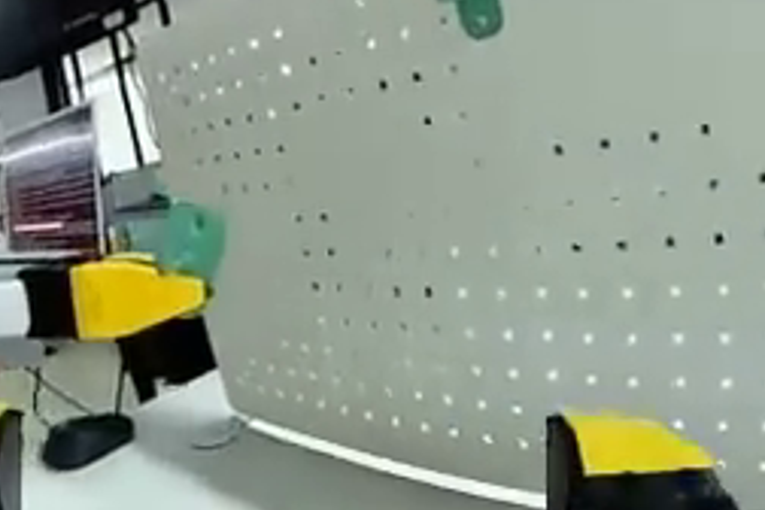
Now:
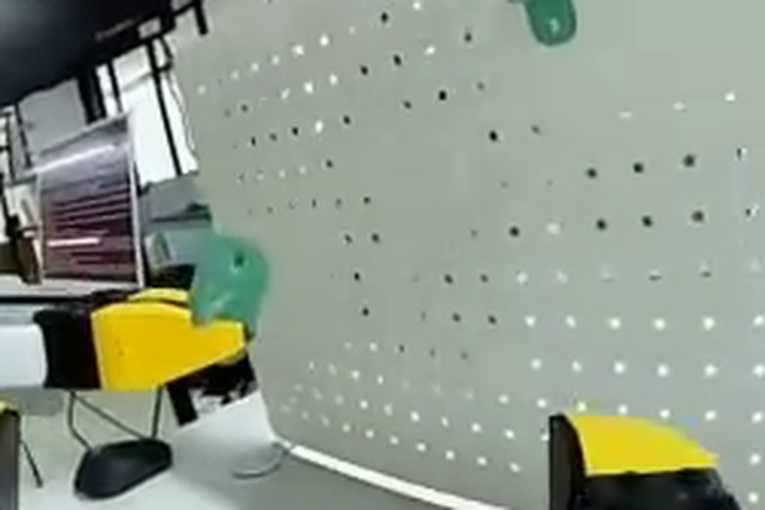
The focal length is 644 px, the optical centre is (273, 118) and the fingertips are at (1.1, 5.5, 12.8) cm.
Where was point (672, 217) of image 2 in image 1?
[601, 197]
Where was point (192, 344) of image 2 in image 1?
[159, 297]
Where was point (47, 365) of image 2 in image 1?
[29, 316]
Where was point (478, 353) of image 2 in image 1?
[417, 325]
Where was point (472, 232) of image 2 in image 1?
[411, 211]
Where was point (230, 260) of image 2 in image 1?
[191, 223]
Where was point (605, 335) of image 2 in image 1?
[536, 306]
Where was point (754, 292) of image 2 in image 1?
[682, 267]
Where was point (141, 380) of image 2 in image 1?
[113, 330]
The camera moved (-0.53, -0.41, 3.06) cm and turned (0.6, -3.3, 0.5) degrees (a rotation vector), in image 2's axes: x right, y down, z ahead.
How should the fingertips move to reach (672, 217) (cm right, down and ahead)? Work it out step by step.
Match in image 1: (601, 197)
Lens distortion: too large to triangulate
Estimated depth: about 24.6 cm
Right of the camera: about 17.8 cm
Down from the camera: about 4.4 cm
From the fingertips = (right, down, depth) - fingertips = (17.8, 4.4, 24.6) - (1.1, 5.5, 12.8) = (16.7, -1.1, 11.8) cm
If I closed now, would that point be between the fingertips? no
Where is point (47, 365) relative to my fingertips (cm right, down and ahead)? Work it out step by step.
Match in image 1: (29, 316)
Lens distortion: too large to triangulate
Estimated depth: about 18.7 cm
Right of the camera: about -7.3 cm
Down from the camera: about 8.0 cm
From the fingertips = (right, down, depth) - fingertips = (-7.3, 8.0, 18.7) - (1.1, 5.5, 12.8) = (-8.4, 2.5, 5.9) cm
If I closed now, would that point be between the fingertips? no
